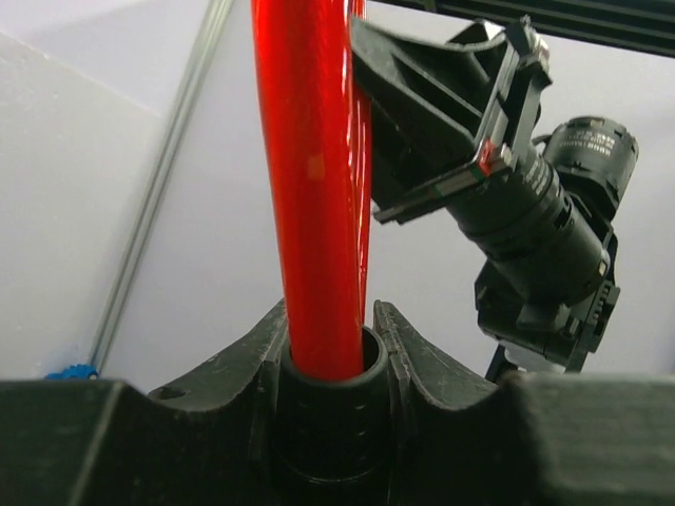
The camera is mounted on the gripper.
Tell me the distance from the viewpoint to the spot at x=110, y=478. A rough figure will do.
39 millimeters
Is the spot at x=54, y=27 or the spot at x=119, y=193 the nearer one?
The spot at x=54, y=27
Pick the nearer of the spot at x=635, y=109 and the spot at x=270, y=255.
The spot at x=635, y=109
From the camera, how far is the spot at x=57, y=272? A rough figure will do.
840 millimeters
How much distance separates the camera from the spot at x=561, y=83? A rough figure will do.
758 millimeters
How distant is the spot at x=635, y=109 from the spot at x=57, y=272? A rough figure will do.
1037 millimeters
